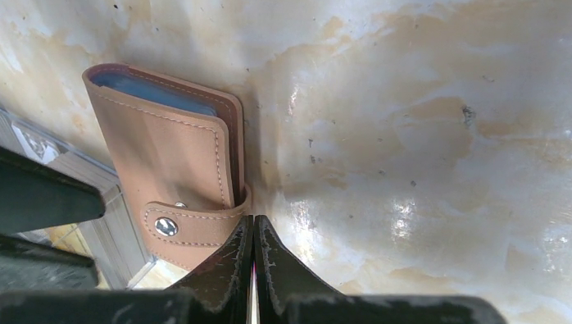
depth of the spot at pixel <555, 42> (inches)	3
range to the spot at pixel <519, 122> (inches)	4
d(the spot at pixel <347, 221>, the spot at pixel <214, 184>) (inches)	2
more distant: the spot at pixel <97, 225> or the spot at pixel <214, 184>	spot at pixel <97, 225>
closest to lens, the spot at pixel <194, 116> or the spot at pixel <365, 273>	spot at pixel <194, 116>
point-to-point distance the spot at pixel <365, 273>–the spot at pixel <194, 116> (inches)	4
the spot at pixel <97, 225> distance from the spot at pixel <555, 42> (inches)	9
